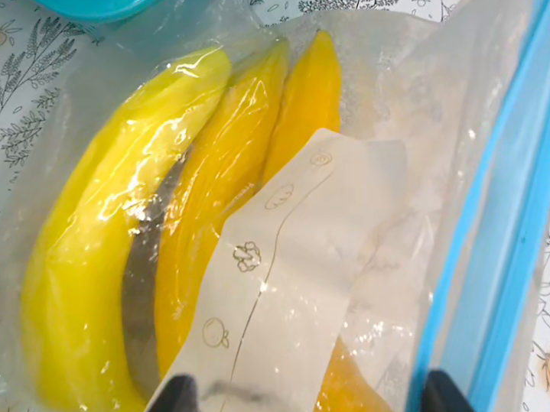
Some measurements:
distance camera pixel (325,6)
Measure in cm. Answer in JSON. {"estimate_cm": 34.4}
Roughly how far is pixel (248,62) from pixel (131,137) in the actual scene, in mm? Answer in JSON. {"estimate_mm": 70}
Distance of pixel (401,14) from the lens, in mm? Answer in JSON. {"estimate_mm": 329}
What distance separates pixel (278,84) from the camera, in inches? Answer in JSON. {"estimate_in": 10.1}
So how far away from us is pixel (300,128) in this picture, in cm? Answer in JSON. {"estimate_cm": 24.2}
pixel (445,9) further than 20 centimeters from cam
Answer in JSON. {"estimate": true}
